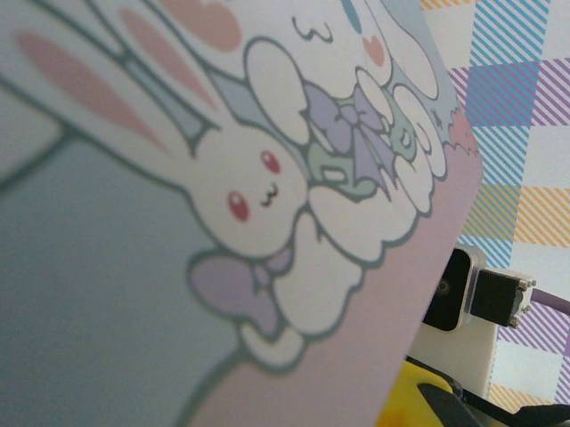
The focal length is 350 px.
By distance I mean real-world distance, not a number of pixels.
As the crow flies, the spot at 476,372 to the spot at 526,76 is 19.8 inches.
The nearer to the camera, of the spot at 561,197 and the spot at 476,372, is the spot at 476,372.
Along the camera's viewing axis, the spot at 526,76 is 19.4 inches out.
